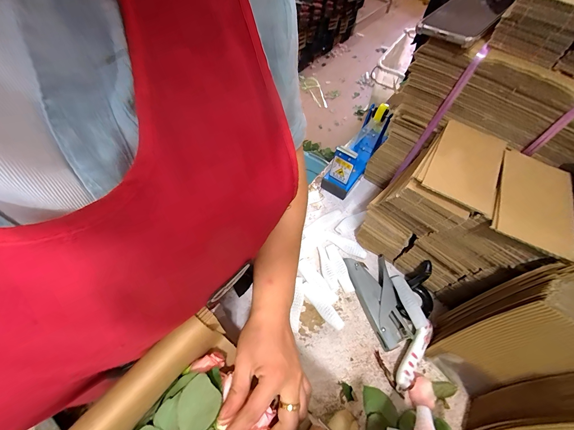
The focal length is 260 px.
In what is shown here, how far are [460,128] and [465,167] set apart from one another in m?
0.080

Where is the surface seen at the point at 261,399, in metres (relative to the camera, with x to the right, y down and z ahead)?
(-0.025, 0.175, 0.245)

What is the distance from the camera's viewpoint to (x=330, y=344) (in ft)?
1.334

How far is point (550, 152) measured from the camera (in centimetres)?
34.0

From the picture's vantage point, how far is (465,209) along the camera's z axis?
304 mm

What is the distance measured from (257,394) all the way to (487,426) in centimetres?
31.2

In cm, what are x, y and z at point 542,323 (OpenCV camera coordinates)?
(26.1, 11.1, 26.4)

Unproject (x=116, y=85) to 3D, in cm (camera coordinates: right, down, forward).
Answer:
(-7.8, -6.0, 11.8)

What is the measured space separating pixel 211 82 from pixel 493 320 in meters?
0.393

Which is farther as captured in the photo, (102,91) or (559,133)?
(559,133)

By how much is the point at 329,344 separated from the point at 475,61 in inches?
17.18

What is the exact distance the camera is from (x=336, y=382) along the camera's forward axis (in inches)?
14.93

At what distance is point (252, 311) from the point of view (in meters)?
0.292

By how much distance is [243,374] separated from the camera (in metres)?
0.266

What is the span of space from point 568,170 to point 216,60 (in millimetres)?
434

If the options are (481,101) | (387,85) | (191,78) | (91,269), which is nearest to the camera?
(91,269)

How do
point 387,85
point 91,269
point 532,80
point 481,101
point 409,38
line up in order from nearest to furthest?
1. point 91,269
2. point 532,80
3. point 481,101
4. point 387,85
5. point 409,38

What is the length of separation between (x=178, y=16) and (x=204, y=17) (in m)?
0.013

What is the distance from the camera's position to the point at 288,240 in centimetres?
31.7

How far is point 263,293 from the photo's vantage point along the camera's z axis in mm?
292

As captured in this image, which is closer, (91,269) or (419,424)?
(91,269)

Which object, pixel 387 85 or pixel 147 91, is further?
pixel 387 85

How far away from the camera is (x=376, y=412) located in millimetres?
358
